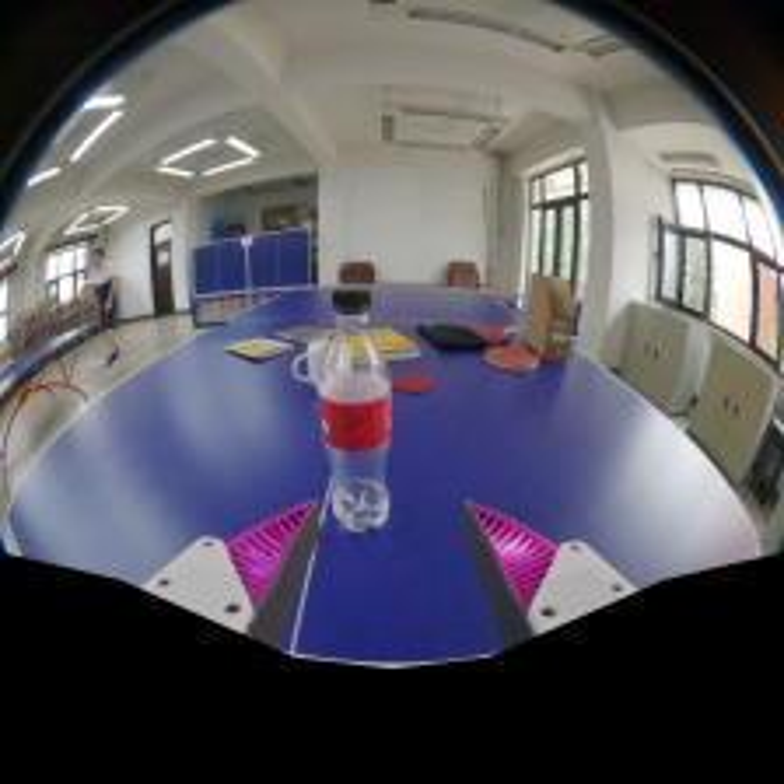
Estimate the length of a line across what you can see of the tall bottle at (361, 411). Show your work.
Physical span ~ 5.5 cm
Edges: (323, 411), (390, 411)
Apparent span = 390 - 323 = 67 px
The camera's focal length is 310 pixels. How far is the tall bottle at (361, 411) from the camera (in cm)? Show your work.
Depth = focal length * physical span / apparent span = 310 * 5.5 / 67 = 25.4 cm
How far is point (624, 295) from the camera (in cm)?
240.4
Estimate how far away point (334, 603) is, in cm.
22.3
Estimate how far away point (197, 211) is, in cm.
578.9
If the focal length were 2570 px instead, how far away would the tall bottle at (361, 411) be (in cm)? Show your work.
Depth = focal length * physical span / apparent span = 2570 * 5.5 / 67 = 211.0 cm
